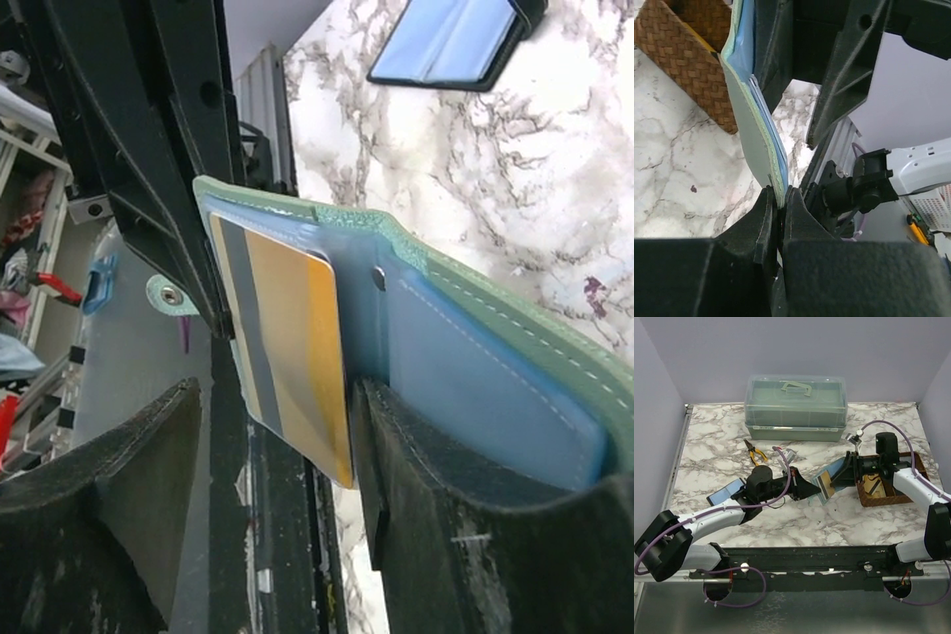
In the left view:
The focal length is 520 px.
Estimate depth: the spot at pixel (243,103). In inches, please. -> That's 28.7in.
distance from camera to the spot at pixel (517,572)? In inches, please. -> Approximately 1.8in.
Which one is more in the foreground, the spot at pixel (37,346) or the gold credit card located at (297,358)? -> Going with the gold credit card located at (297,358).
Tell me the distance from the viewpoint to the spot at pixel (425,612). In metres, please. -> I'd estimate 0.072m.
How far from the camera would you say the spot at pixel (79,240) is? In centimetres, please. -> About 259.1cm.
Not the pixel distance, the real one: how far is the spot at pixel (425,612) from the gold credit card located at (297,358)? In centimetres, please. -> Approximately 8.8cm.
